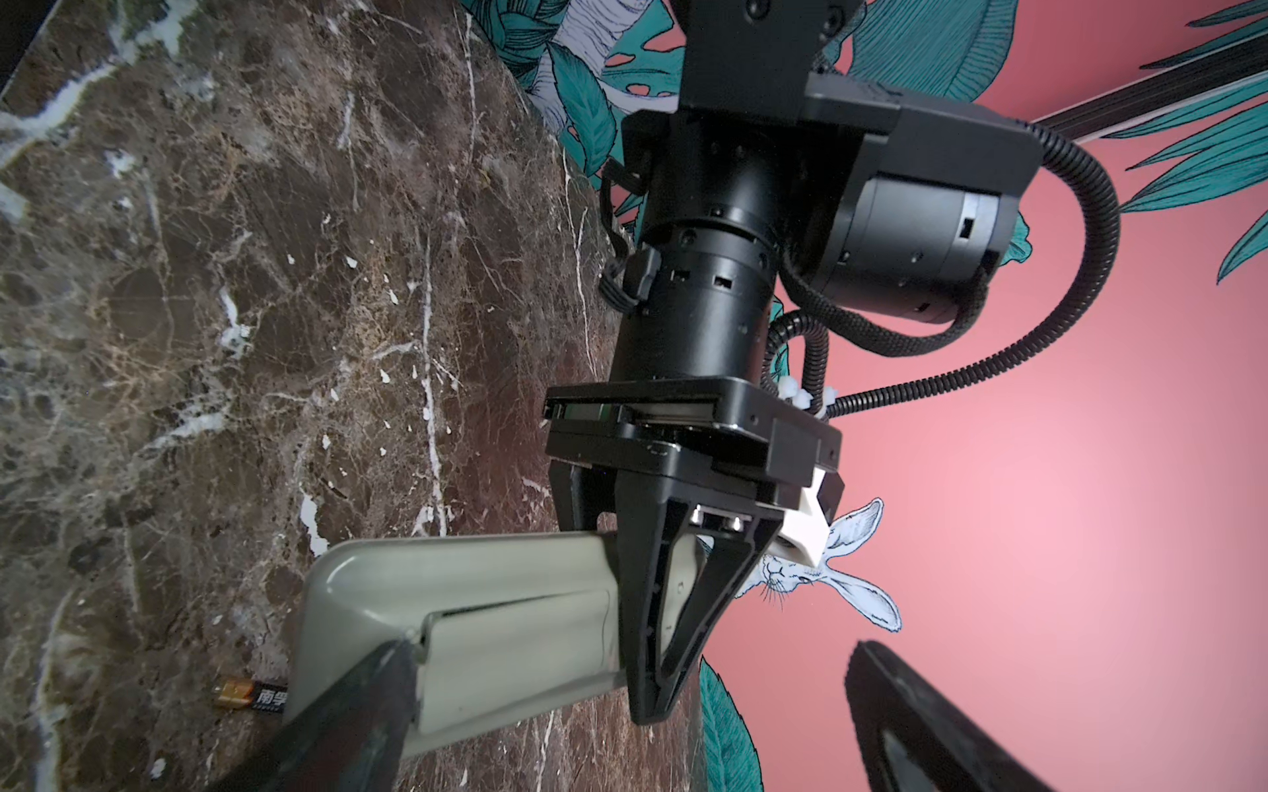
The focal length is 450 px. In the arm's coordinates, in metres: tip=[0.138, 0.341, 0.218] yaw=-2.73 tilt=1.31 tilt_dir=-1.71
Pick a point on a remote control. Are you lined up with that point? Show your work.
Remote control: at (479, 597)
Where the gripper would land if lowered straight down: (476, 666)
Error right in the image: about -0.005 m
Error up in the image: about 0.014 m
Image right, in the arm's axes = (cos(yaw), sin(yaw)) = (cos(-2.73), sin(-2.73)) = (-0.916, -0.400)
Image up, in the arm's axes = (-sin(yaw), cos(yaw)) = (0.400, -0.916)
Move = error right * image right + error up * image up = -0.005 * (-0.916, -0.400) + 0.014 * (0.400, -0.916) = (0.010, -0.011) m
Goal = tip + move = (0.138, 0.341) + (0.010, -0.011) = (0.148, 0.330) m
Length of the move = sqrt(0.010^2 + (-0.011)^2) = 0.015 m
Lined up (within 0.02 m)? 0.015 < 0.02, so yes
